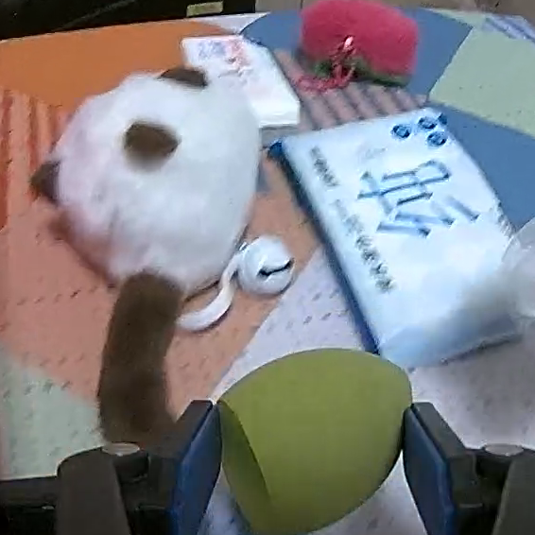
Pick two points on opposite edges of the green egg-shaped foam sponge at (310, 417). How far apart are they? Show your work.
Real span ≈ 3.7 cm
Edge pixels: (281, 358), (356, 507)
Apparent span = sqrt((356 - 281)^2 + (507 - 358)^2) = 167 px
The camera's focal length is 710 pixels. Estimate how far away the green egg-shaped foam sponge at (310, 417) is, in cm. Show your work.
Distance from the camera = focal length * real span / apparent span = 710 * 3.7 / 167 = 15.7 cm
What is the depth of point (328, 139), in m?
0.302
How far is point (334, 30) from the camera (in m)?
0.356
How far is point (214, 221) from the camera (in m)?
0.231
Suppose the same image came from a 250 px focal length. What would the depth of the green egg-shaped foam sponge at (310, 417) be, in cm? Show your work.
Distance from the camera = focal length * real span / apparent span = 250 * 3.7 / 167 = 5.5 cm
